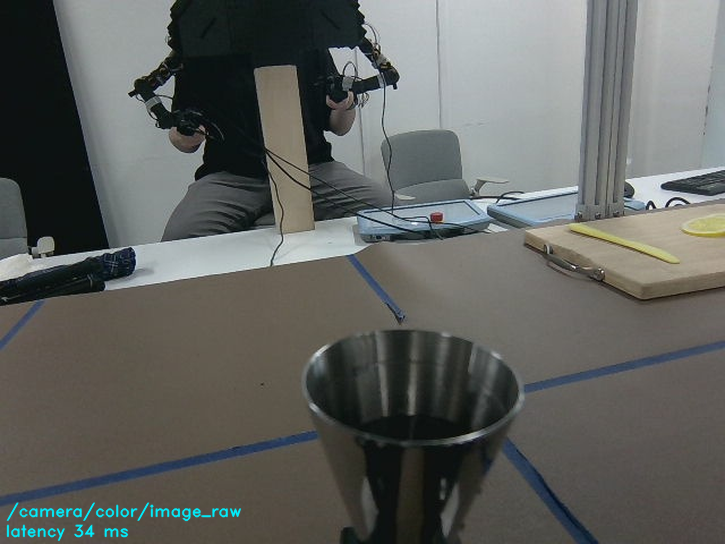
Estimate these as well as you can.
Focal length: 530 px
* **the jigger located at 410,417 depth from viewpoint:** 195 millimeters
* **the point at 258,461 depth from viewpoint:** 340 millimeters
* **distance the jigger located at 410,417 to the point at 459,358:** 28 millimeters
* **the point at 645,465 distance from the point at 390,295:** 330 millimeters
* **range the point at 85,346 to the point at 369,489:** 469 millimeters
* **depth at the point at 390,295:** 595 millimeters
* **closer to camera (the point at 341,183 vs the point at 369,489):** the point at 369,489
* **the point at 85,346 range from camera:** 534 millimeters
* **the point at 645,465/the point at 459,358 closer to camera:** the point at 459,358
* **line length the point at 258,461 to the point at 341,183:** 1313 millimeters
